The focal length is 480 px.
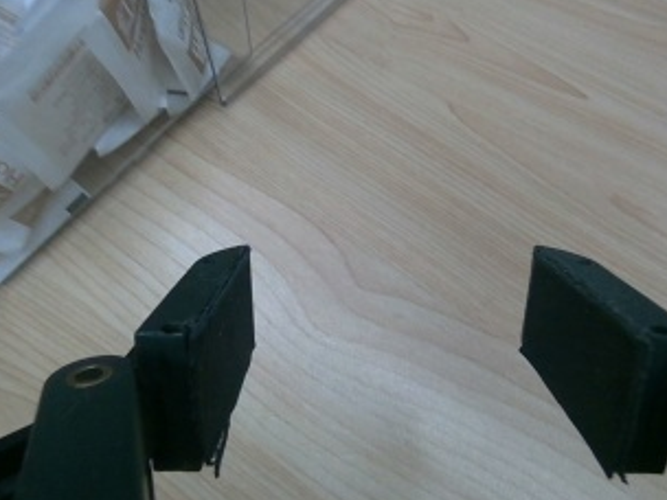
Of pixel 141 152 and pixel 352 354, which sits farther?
pixel 141 152

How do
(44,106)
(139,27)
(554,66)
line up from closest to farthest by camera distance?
(44,106), (139,27), (554,66)

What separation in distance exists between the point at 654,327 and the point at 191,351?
0.224 feet

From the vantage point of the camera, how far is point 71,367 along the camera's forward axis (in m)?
0.069

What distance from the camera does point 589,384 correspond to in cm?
8.0

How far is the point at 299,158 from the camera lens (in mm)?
226

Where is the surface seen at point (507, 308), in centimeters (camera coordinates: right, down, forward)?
(7.2, 2.4, 19.4)

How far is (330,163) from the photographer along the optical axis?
0.225m

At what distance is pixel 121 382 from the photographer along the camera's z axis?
0.065 meters

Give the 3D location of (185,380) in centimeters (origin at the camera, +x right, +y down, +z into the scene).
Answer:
(-2.1, 1.9, 7.0)

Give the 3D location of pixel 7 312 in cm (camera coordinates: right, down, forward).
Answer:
(-12.9, 2.5, 19.1)

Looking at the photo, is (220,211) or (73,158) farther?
(220,211)

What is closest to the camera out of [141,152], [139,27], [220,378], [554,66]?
[220,378]

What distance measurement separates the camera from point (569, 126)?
23.7 cm

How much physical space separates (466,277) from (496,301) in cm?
1.6

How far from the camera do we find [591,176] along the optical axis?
0.224m

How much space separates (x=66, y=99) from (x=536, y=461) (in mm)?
215

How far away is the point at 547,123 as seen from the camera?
0.781 feet

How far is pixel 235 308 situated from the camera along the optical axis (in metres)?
0.090

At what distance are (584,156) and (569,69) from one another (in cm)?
6.0

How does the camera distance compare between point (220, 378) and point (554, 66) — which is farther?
point (554, 66)

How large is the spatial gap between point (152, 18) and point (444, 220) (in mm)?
149

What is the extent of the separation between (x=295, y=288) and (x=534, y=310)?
0.374ft
